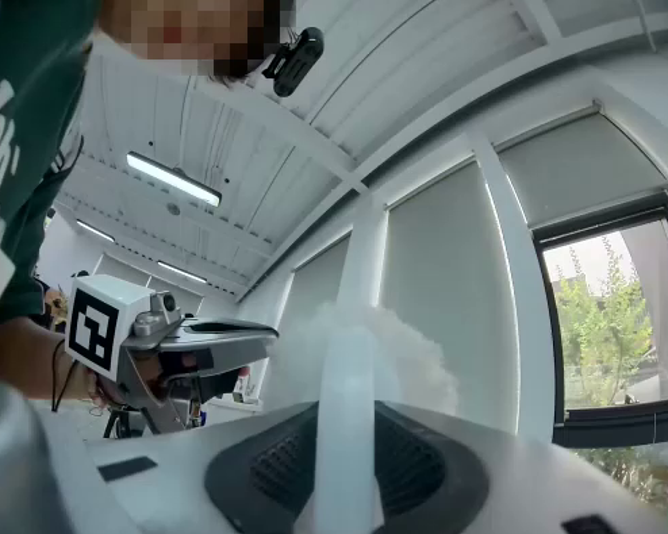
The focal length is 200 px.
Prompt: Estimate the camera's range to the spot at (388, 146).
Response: 1.3 meters.

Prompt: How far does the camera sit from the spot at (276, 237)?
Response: 2.9 meters.

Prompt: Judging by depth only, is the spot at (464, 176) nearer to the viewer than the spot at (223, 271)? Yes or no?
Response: Yes.

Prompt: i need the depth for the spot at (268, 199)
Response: 2.3 meters.

